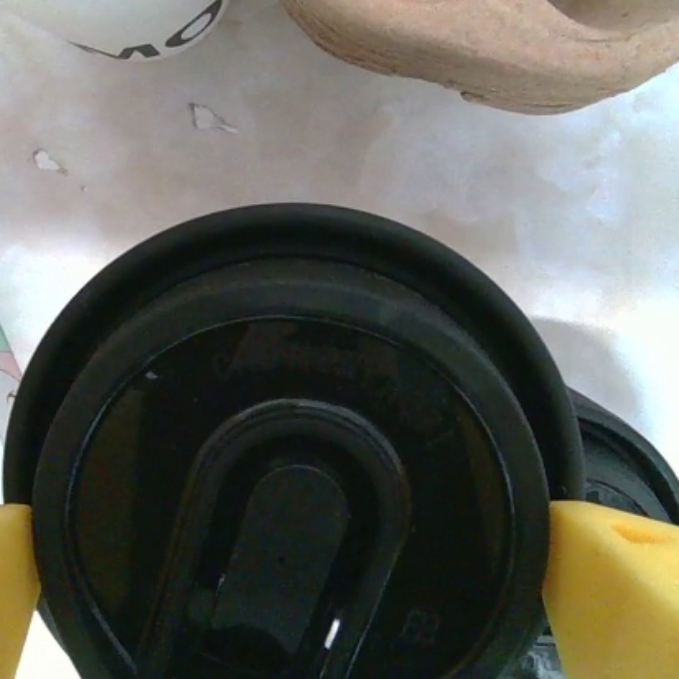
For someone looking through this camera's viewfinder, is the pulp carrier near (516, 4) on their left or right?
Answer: right
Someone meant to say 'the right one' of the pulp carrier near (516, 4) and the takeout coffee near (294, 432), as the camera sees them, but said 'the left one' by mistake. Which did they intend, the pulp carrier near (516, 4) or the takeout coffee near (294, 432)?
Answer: the pulp carrier
